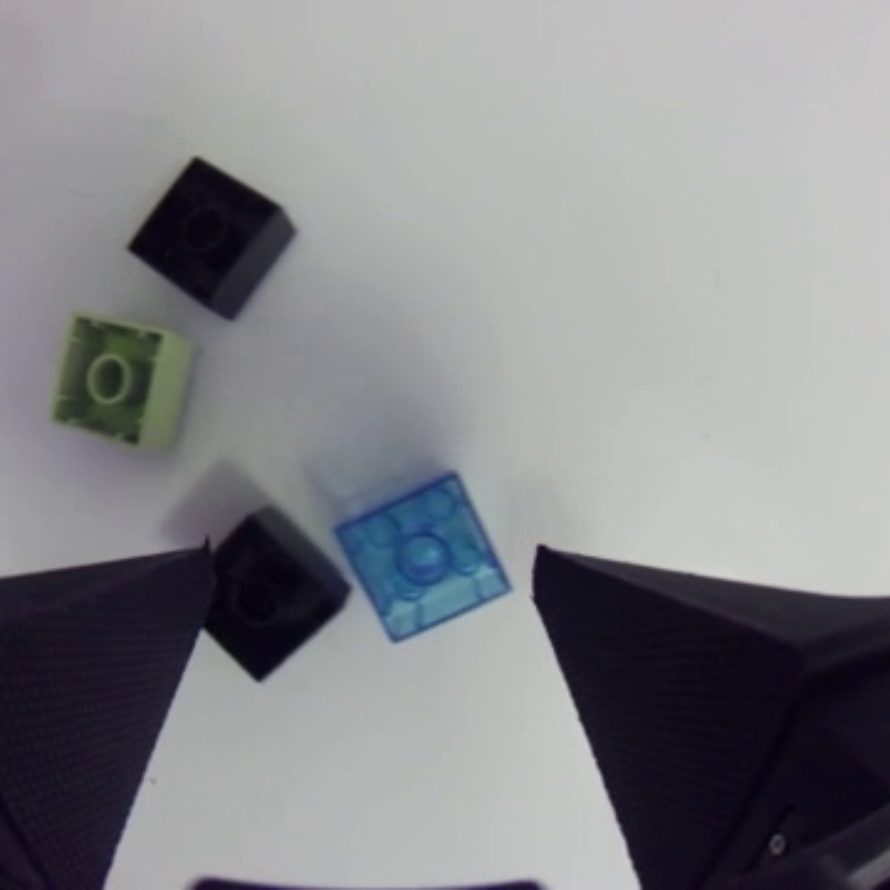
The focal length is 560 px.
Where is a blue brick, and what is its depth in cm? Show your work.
Position in the image: (416, 545)
Edges: (363, 586), (484, 529)
Apparent size = √((484 − 363)² + (586 − 529)²) = 134 px
Actual size ≈ 3.1 cm
Depth = focal length × actual size ÷ apparent size = 560 × 3.1 ÷ 134 = 13.0 cm
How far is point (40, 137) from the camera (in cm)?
16.2
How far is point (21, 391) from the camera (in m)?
0.159
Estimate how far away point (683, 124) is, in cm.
14.5
